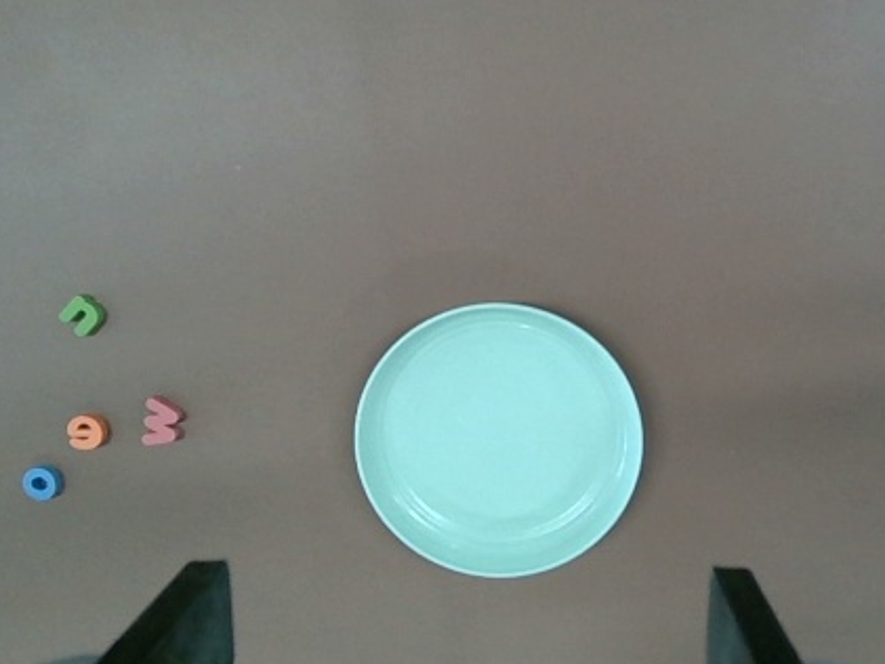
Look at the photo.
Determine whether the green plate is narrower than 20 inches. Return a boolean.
true

